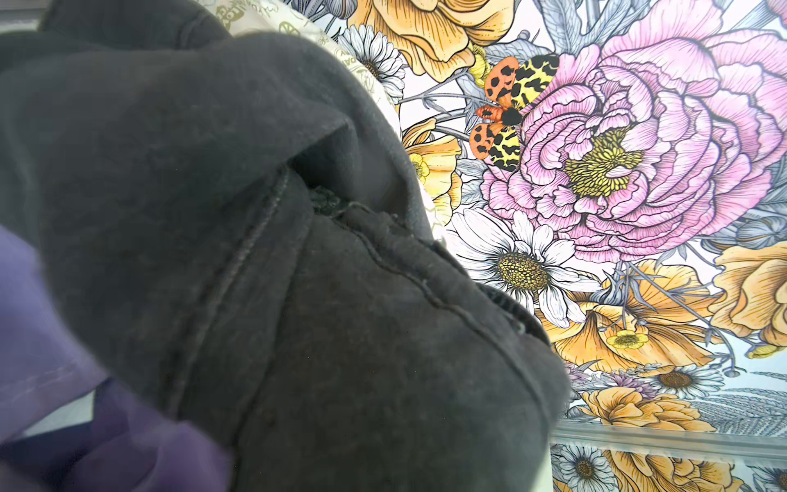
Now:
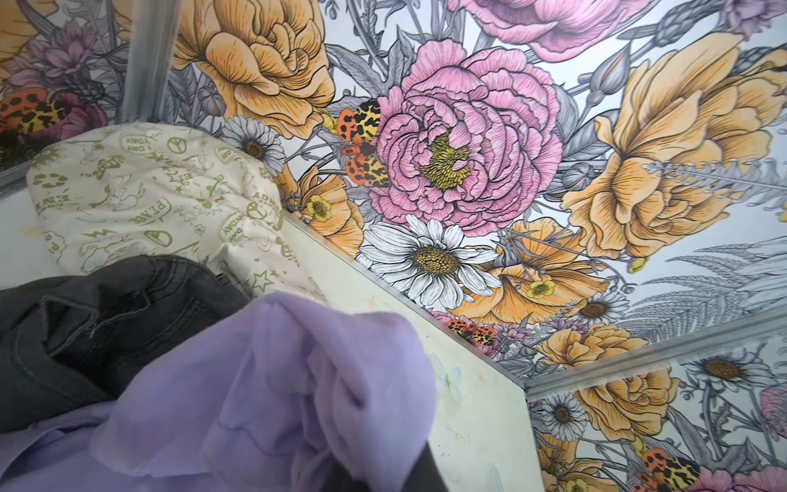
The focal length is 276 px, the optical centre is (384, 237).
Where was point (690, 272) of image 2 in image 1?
out of view
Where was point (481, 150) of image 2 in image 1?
[658, 163]
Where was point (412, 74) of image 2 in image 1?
[628, 35]
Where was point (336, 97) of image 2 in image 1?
[506, 38]
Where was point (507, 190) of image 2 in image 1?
[660, 220]
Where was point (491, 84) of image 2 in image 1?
[728, 80]
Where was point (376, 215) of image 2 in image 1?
[480, 199]
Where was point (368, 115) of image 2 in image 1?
[536, 73]
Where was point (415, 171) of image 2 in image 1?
[556, 163]
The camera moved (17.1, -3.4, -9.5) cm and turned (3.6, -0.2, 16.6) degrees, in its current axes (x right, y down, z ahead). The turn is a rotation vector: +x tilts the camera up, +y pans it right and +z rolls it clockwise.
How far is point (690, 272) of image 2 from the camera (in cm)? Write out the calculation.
Same point in image 1: out of view, so can't triangulate
Depth ≈ 56.3 cm
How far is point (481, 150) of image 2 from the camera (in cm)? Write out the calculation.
Same point in image 1: (658, 163)
Lens distortion: small
Without the rotation = (658, 163) rotated by (-3.6, 0.2, -16.6) degrees = (624, 108)
Parallax in x = 624 − 481 = 143 px
Pixels from centre = 624 − 384 = 240 px
Depth = (focal length × move right − pixels from centre × move ahead) ÷ parallax = (276 × 17.1 − 240 × (-9.5)) ÷ 143 = (4719.6 − (-2280)) ÷ 143 = 6999.6 ÷ 143 = 48.9 cm
